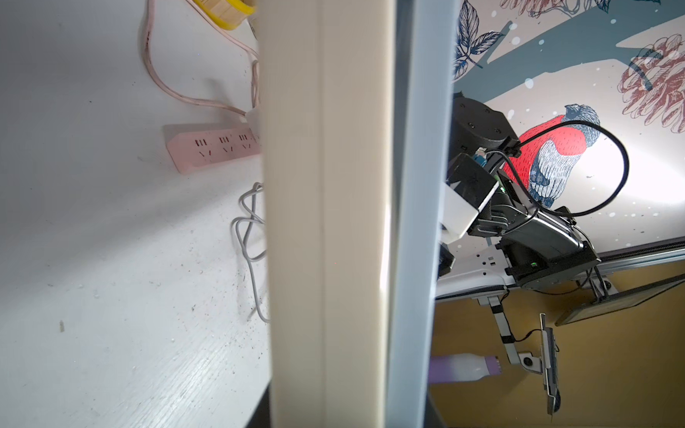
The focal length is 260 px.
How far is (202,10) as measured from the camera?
43.8 cm

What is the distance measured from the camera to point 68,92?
0.802ft

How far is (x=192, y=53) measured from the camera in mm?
400

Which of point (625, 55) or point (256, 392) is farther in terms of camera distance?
point (625, 55)

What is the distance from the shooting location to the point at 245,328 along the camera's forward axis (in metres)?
0.355

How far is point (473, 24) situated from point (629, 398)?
117.0 cm

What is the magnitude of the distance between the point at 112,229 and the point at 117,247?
17mm

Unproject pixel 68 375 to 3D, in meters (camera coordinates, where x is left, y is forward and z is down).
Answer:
(0.212, 0.201, 0.117)

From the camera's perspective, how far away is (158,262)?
10.95 inches

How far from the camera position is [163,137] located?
0.321m

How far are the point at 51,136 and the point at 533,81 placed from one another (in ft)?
2.940

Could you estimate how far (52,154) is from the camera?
22.4cm

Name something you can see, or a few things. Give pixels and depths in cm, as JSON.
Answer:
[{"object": "pink power strip", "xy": [210, 147], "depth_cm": 34.8}]

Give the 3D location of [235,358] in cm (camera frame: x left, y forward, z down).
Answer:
(13.5, 32.9, 16.9)

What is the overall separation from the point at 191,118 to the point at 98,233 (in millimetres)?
196

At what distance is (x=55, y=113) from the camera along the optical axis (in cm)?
23.3

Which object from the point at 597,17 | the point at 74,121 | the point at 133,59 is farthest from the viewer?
the point at 597,17

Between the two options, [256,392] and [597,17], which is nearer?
[256,392]
